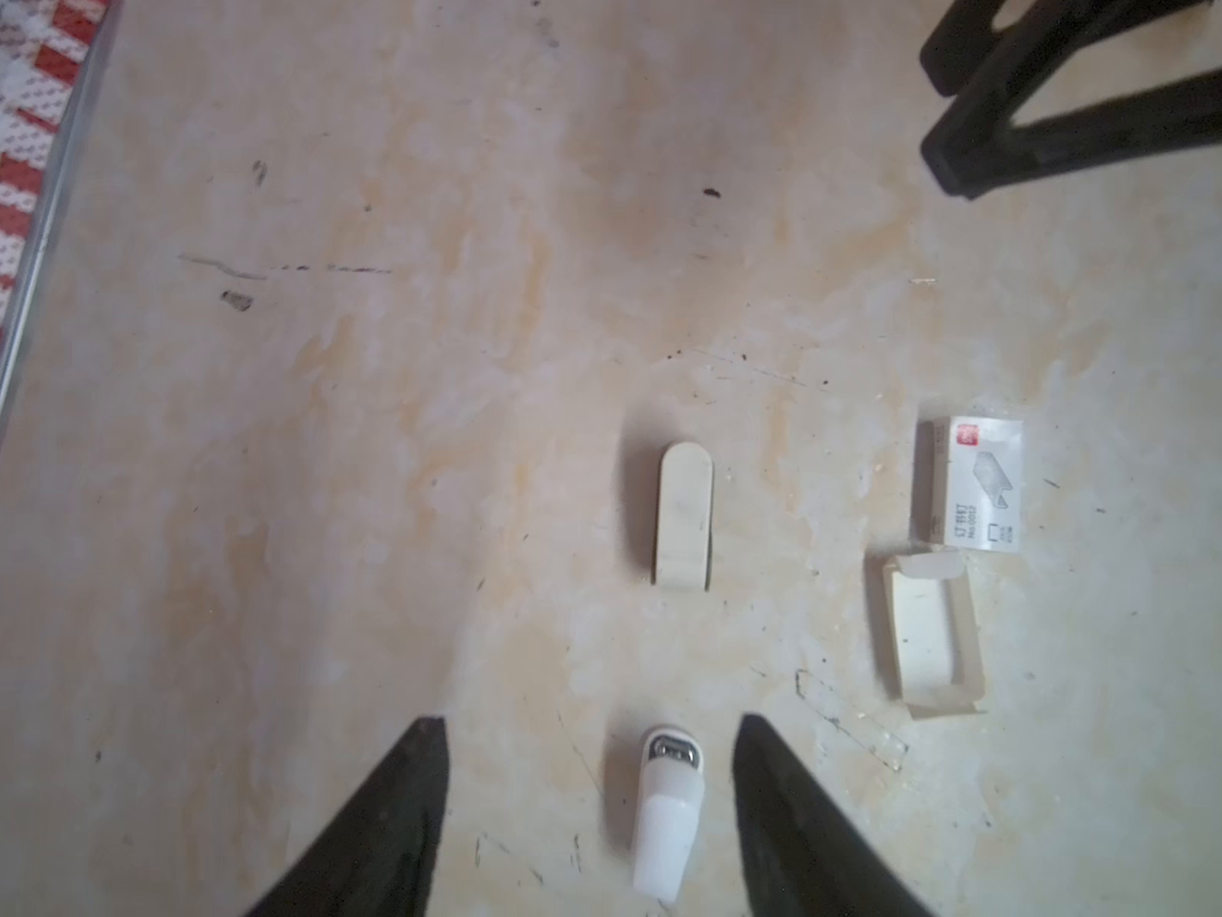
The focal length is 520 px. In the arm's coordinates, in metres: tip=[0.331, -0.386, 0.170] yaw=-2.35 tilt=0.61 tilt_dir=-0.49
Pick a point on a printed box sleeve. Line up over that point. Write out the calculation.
Printed box sleeve: pixel (976, 483)
Spot straight below the gripper: (650, 599)
Offset right in the image ≈ 0.143 m
Offset up in the image ≈ 0.051 m
Image right, in the arm's axes = (cos(yaw), sin(yaw)) = (cos(-2.35), sin(-2.35)) = (-0.703, -0.711)
Image up, in the arm's axes = (-sin(yaw), cos(yaw)) = (0.711, -0.703)
Move = offset right * image right + offset up * image up = 0.143 * (-0.703, -0.711) + 0.051 * (0.711, -0.703) = (-0.064, -0.138) m
Target = tip + move = (0.331, -0.386) + (-0.064, -0.138) = (0.267, -0.524) m
Length of the move = sqrt((-0.064)^2 + (-0.138)^2) = 0.152 m
Already lined up (within 0.02 m)? 0.152 >= 0.02, so no
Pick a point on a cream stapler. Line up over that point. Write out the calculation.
Cream stapler: pixel (682, 517)
Spot straight below the gripper: (650, 599)
Offset right in the image ≈ 0.017 m
Offset up in the image ≈ 0.039 m
Image right, in the arm's axes = (cos(yaw), sin(yaw)) = (cos(-2.35), sin(-2.35)) = (-0.703, -0.711)
Image up, in the arm's axes = (-sin(yaw), cos(yaw)) = (0.711, -0.703)
Move = offset right * image right + offset up * image up = 0.017 * (-0.703, -0.711) + 0.039 * (0.711, -0.703) = (0.016, -0.040) m
Target = tip + move = (0.331, -0.386) + (0.016, -0.040) = (0.347, -0.426) m
Length of the move = sqrt(0.016^2 + (-0.040)^2) = 0.043 m
Already lined up (within 0.02 m)? 0.043 >= 0.02, so no
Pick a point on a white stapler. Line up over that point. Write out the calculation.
White stapler: pixel (667, 800)
Spot straight below the gripper: (650, 599)
Offset right in the image ≈ 0.007 m
Offset up in the image ≈ -0.070 m
Image right, in the arm's axes = (cos(yaw), sin(yaw)) = (cos(-2.35), sin(-2.35)) = (-0.703, -0.711)
Image up, in the arm's axes = (-sin(yaw), cos(yaw)) = (0.711, -0.703)
Move = offset right * image right + offset up * image up = 0.007 * (-0.703, -0.711) + (-0.070) * (0.711, -0.703) = (-0.055, 0.044) m
Target = tip + move = (0.331, -0.386) + (-0.055, 0.044) = (0.276, -0.342) m
Length of the move = sqrt((-0.055)^2 + 0.044^2) = 0.070 m
Already lined up (within 0.02 m)? 0.070 >= 0.02, so no
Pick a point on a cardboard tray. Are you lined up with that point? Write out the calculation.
Cardboard tray: pixel (934, 636)
Spot straight below the gripper: (650, 599)
Offset right in the image ≈ 0.129 m
Offset up in the image ≈ -0.014 m
Image right, in the arm's axes = (cos(yaw), sin(yaw)) = (cos(-2.35), sin(-2.35)) = (-0.703, -0.711)
Image up, in the arm's axes = (-sin(yaw), cos(yaw)) = (0.711, -0.703)
Move = offset right * image right + offset up * image up = 0.129 * (-0.703, -0.711) + (-0.014) * (0.711, -0.703) = (-0.101, -0.082) m
Target = tip + move = (0.331, -0.386) + (-0.101, -0.082) = (0.230, -0.468) m
Length of the move = sqrt((-0.101)^2 + (-0.082)^2) = 0.130 m
Lined up (within 0.02 m)? 0.130 >= 0.02, so no
